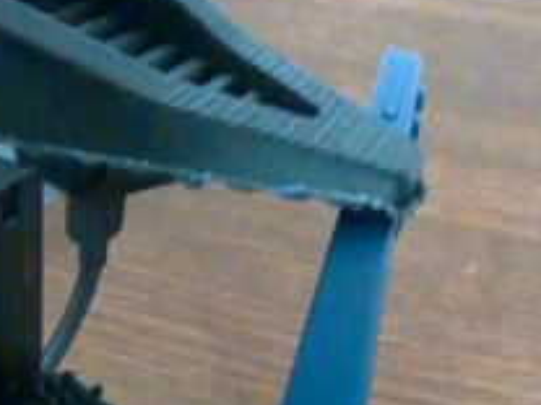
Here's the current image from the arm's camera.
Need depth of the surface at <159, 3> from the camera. 0.129 meters
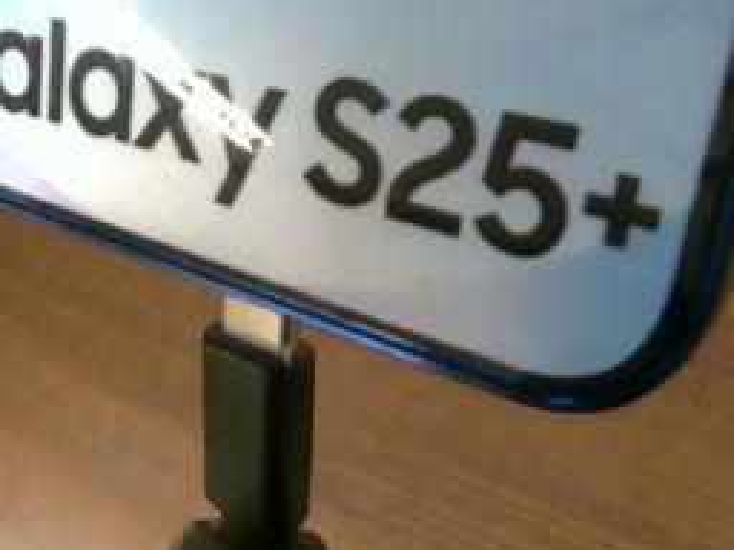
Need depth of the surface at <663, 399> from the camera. 0.395 meters
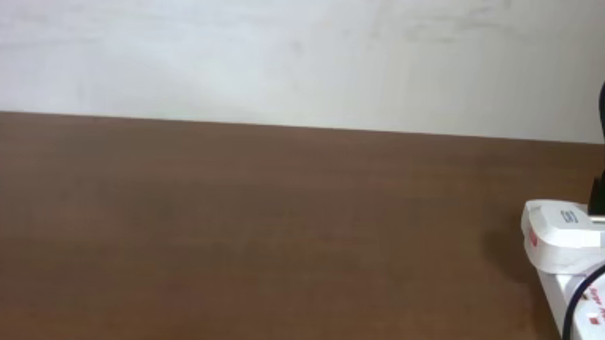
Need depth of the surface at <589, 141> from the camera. 0.592 meters
